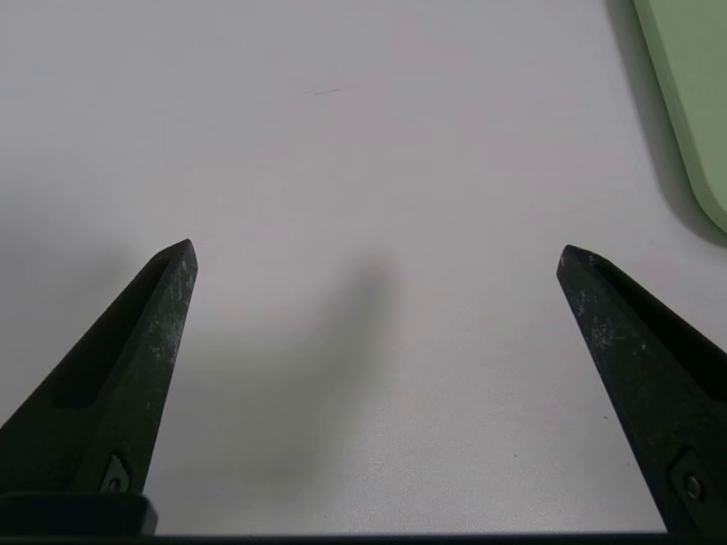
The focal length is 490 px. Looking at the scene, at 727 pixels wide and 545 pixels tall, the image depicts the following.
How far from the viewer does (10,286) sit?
0.563 feet

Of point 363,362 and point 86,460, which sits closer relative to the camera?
point 86,460

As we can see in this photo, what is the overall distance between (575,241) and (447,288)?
0.06 m

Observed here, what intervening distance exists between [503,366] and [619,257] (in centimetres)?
6.9

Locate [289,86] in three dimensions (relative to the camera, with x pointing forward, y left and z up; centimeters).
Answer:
(20.7, 3.2, 7.9)

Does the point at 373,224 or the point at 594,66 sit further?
the point at 594,66

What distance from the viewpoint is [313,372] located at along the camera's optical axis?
7.01 inches

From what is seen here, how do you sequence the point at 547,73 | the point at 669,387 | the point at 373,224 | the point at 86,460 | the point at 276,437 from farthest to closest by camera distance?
the point at 547,73 → the point at 373,224 → the point at 276,437 → the point at 669,387 → the point at 86,460

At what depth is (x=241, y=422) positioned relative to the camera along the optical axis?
0.559 feet

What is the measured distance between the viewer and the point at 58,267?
176 millimetres

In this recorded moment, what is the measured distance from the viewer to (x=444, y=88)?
0.712 feet

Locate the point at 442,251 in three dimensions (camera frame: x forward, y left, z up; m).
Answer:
(0.197, -0.031, 0.008)

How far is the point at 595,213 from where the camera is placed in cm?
21.0

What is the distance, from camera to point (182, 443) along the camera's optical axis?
166mm

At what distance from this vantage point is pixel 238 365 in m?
0.17

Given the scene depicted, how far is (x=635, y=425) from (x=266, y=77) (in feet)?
0.61

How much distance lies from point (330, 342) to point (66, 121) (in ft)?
0.46

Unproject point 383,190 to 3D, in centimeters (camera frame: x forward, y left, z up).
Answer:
(20.1, -0.8, 3.3)

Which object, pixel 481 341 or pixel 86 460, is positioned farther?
pixel 481 341

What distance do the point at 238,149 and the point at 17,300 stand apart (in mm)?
100

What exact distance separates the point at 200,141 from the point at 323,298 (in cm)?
8.2

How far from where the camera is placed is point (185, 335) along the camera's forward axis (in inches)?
6.91

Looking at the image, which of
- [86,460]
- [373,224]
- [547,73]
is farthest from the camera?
[547,73]
